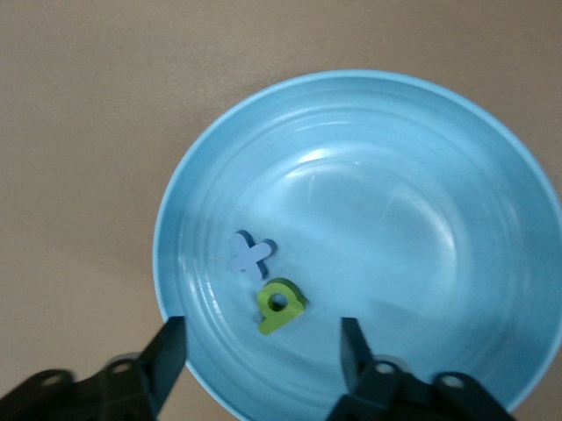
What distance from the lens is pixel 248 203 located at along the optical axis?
18.9cm

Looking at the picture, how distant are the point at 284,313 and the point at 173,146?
0.115 meters

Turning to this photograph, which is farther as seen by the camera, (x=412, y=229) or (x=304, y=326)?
(x=304, y=326)

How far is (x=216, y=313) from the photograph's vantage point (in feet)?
0.655

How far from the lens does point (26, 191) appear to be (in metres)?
0.223

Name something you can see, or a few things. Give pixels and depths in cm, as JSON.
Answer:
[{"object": "plate", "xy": [351, 84], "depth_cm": 15.3}, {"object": "green letter", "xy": [279, 306], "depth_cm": 19.4}]

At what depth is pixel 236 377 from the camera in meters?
0.198

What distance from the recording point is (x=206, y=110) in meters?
0.190

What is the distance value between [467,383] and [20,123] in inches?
10.73

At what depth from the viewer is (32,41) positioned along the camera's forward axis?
203mm

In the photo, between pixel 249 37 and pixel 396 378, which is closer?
pixel 396 378

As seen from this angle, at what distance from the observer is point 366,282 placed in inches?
7.29

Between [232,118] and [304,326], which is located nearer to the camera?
[232,118]

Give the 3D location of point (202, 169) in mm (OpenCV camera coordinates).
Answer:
(-42, -23, 177)

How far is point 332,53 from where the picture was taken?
17.2 centimetres

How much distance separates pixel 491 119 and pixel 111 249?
221mm

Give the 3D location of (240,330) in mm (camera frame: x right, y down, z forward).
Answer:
(-26, 69, 201)

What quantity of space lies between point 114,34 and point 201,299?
0.524ft
